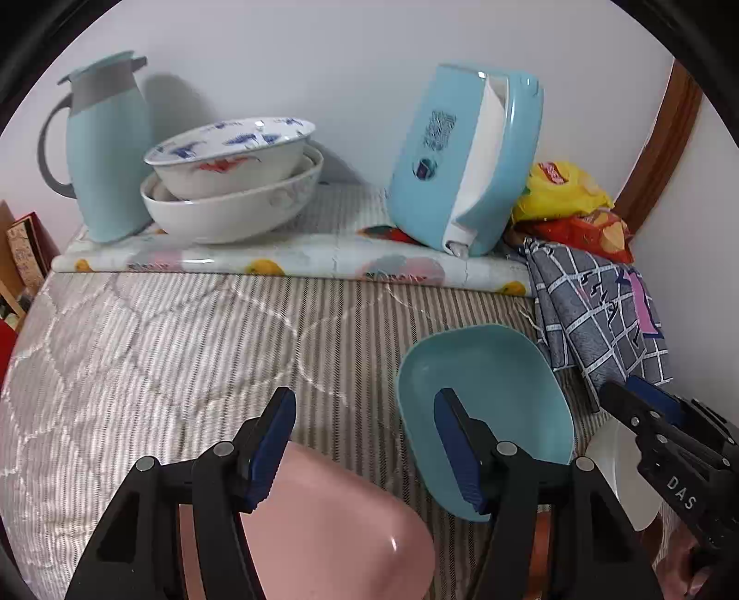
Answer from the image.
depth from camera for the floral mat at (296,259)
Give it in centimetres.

Roughly 23.6 centimetres.

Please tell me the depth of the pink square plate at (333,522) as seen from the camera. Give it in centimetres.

Estimated at 13.5 centimetres.

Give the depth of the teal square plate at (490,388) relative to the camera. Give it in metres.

It's 0.211 metres away.

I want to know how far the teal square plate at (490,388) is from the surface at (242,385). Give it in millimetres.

Somewhere around 192 millimetres.

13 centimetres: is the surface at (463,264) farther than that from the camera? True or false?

True.

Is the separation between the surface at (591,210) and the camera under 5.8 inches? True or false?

False.

